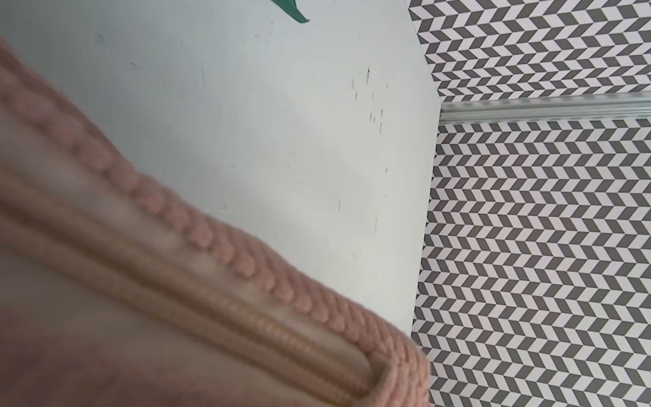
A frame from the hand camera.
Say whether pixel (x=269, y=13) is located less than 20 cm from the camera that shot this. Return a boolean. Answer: False
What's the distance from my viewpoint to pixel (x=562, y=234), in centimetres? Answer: It's roughly 65.5 cm from the lens.
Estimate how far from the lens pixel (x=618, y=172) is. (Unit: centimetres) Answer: Pixel (x=618, y=172) sits about 62.5 cm away.
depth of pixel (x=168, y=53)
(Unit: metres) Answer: Close to 0.232 m.
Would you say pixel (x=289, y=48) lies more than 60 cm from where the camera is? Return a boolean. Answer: False
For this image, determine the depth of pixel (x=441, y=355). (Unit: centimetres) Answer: Its depth is about 72.9 cm.
